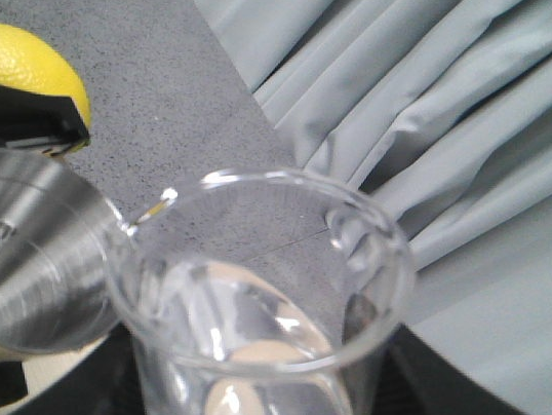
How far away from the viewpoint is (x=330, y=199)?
103 mm

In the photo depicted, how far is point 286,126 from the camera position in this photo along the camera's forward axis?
23.63 inches

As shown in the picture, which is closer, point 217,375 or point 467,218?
point 217,375

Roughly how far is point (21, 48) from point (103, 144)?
12.8 centimetres

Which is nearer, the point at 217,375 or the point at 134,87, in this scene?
the point at 217,375

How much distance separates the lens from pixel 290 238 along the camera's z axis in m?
0.105

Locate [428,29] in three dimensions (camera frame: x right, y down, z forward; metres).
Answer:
(0.154, -0.180, 0.512)

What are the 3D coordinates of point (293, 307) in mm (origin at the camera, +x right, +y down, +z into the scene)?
(4, 20, 103)

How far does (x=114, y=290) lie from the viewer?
3.04 inches

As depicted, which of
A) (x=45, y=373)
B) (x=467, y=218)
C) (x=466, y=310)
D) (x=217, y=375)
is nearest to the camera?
(x=217, y=375)

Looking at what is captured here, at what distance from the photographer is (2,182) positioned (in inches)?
4.14

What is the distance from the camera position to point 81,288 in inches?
4.45

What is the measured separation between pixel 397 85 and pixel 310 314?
1.470ft

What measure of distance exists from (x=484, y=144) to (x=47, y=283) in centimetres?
43.6

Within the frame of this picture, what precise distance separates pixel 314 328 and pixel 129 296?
0.040m

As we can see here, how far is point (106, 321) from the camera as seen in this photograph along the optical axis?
0.355ft

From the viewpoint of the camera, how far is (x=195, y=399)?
80 mm

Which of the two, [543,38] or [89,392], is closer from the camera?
[89,392]

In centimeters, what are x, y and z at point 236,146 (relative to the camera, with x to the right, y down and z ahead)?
(-4.2, -6.4, 52.6)

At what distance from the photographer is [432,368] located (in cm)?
8.3

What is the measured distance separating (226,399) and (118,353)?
20 mm

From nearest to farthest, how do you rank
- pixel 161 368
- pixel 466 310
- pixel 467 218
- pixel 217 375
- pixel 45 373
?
pixel 217 375
pixel 161 368
pixel 45 373
pixel 467 218
pixel 466 310
